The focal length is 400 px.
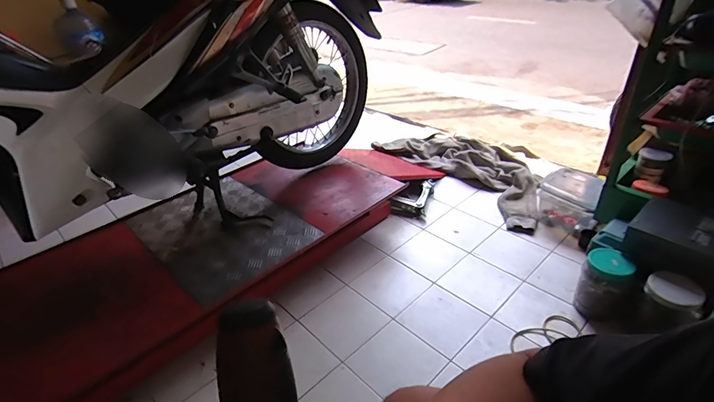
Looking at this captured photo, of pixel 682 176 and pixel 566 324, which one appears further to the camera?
pixel 682 176

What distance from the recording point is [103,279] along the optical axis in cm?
108.7

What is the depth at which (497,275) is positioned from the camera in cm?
128.1

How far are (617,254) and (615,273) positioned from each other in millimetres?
70

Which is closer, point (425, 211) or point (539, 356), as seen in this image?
point (539, 356)

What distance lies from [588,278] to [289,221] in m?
0.86

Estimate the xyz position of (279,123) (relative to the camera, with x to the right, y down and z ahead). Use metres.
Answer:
(-0.242, -0.242, 1.235)

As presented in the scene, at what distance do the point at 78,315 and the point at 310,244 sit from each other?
62.2cm

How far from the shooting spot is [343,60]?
1465 millimetres

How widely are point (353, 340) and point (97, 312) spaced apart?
684 mm

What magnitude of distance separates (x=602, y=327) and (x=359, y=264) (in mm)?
716

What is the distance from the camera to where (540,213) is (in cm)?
150.3

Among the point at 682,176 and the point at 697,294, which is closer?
the point at 697,294

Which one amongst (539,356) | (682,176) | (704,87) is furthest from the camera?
(682,176)

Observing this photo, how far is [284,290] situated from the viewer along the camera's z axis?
4.013 ft

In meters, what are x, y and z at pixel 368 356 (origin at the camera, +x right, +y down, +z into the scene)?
(0.031, 0.407, 1.035)

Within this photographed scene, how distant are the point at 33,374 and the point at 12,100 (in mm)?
609

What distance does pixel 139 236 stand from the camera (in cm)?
123.5

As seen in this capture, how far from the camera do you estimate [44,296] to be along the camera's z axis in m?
0.99

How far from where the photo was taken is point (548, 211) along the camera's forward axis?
1.47 m

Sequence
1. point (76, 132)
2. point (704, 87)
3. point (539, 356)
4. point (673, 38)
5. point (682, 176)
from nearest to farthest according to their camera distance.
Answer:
1. point (539, 356)
2. point (76, 132)
3. point (673, 38)
4. point (704, 87)
5. point (682, 176)

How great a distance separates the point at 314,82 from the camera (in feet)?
4.22

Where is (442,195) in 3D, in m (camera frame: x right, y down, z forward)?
(0.353, -0.024, 1.649)
